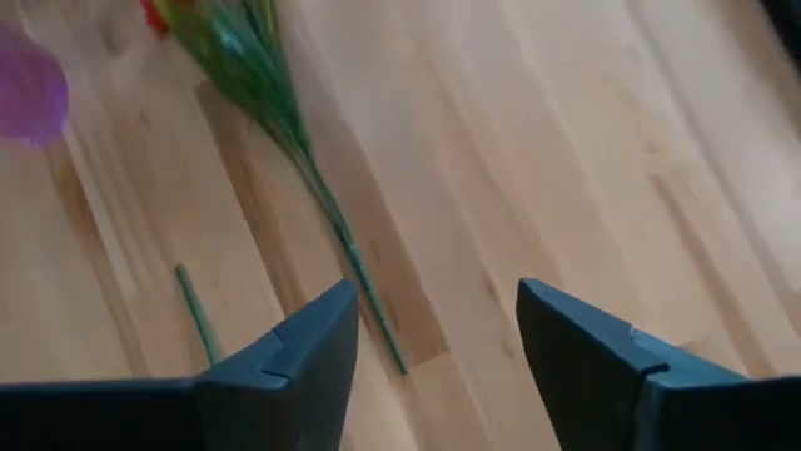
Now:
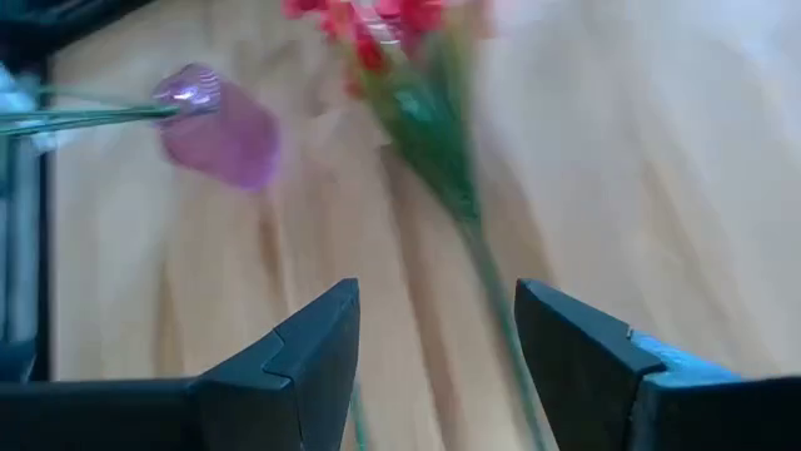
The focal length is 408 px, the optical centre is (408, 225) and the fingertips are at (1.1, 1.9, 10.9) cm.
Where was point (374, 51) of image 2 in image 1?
out of view
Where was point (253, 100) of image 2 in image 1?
[21, 35]
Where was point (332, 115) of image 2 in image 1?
[136, 53]
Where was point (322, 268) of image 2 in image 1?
[149, 216]
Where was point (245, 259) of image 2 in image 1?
[48, 218]
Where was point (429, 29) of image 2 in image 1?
out of view
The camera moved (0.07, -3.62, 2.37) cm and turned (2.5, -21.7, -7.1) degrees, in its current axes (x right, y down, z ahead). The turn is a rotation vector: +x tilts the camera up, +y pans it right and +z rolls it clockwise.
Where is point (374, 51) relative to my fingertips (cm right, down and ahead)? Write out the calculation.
Match in image 1: out of view, so can't triangulate
Estimated depth ≈ 28.9 cm
Right of the camera = (x - centre x) × depth / focal length = (374 - 408) × 28.9 / 408 = -2.4 cm
Down from the camera = (y - centre y) × depth / focal length = (51 - 225) × 28.9 / 408 = -12.3 cm
From the fingertips = (right, down, depth) - fingertips = (-2.4, -12.3, 28.9) - (1.1, 1.9, 10.9) = (-3.5, -14.2, 18.0) cm
Would closing now pinch that exact spot? no
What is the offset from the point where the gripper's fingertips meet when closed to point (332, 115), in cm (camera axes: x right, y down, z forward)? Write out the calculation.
Match in image 1: (136, 53)
Lens distortion: small
Without the rotation = (136, 53) rotated by (-2.5, 21.7, 7.1) degrees = (341, 78)
Shift in y = 78 - 115 = -37 px
Pixels from centre = 78 - 225 = -147 px
Depth = (focal length × move down - pixels from centre × move ahead) / shift = (408 × (-3.62) - (-147) × 2.37) / (-37) = (-1476.96 - (-348.39)) / (-37) = -1128.57 / (-37) = 30.5 cm
Right of the camera = (x - centre x) × depth / focal length = (332 - 408) × 30.5 / 408 = -5.7 cm
Down from the camera = (y - centre y) × depth / focal length = (115 - 225) × 30.5 / 408 = -8.2 cm
From the fingertips = (right, down, depth) - fingertips = (-5.7, -8.2, 30.5) - (1.1, 1.9, 10.9) = (-6.8, -10.1, 19.6) cm
Would closing now pinch that exact spot? no
